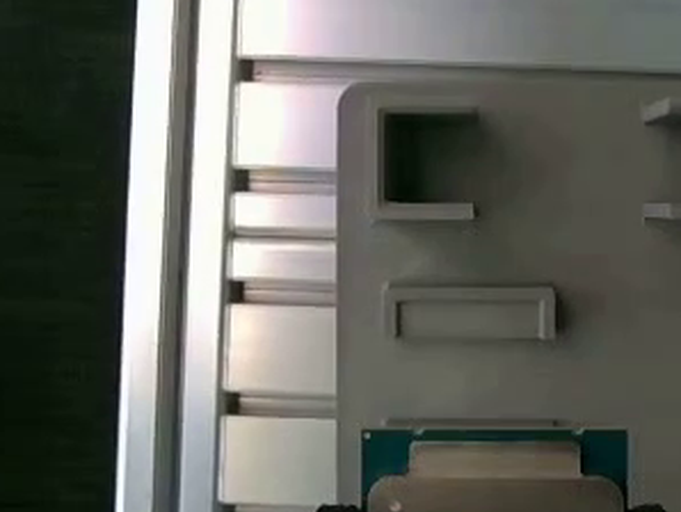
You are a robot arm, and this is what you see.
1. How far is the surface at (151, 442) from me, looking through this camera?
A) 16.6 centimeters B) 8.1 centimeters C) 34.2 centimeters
C
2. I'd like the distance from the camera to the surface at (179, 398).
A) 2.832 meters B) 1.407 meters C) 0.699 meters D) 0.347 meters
D
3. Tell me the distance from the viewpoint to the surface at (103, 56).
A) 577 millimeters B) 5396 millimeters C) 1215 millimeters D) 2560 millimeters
C
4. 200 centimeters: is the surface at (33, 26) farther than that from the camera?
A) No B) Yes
A
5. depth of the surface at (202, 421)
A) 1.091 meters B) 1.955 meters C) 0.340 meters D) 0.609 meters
C
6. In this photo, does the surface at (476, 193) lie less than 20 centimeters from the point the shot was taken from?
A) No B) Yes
A
